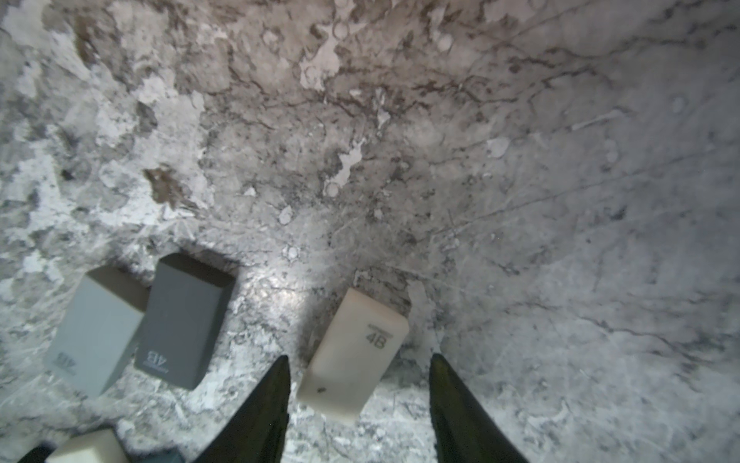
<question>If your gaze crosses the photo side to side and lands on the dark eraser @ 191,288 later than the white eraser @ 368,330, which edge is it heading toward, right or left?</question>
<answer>Left.</answer>
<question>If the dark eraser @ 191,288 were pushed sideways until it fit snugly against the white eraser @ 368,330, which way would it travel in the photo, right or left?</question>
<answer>Right.</answer>
